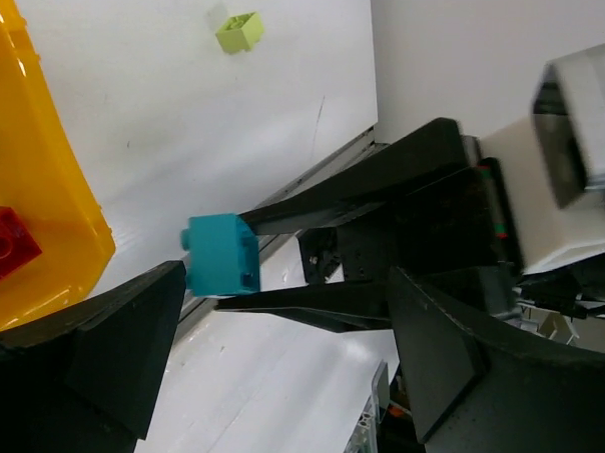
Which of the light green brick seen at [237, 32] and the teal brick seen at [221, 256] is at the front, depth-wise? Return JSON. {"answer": "teal brick"}
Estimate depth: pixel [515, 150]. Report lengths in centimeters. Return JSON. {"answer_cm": 15.6}
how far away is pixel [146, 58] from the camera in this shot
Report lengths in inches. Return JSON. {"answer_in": 11.9}
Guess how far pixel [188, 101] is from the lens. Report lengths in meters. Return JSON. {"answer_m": 0.342}
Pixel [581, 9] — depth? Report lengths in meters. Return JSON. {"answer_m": 0.575}
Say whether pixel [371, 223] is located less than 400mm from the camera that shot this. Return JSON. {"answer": true}
